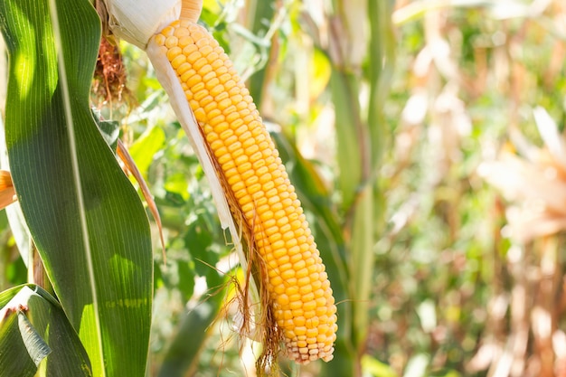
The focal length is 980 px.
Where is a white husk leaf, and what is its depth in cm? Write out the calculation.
Pixel: (200, 149)
Opposite edges: (151, 41), (257, 301)
Size in the image = √((257 − 151)² + (301 − 41)²) = 281 px
Physical size ≈ 14.2 cm
Distance from the camera = focal length × physical size / size in the image = 980 × 14.2 / 281 = 49.5 cm
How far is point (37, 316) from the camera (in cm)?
48.8
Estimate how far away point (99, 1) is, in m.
0.51
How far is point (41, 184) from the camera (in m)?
0.49
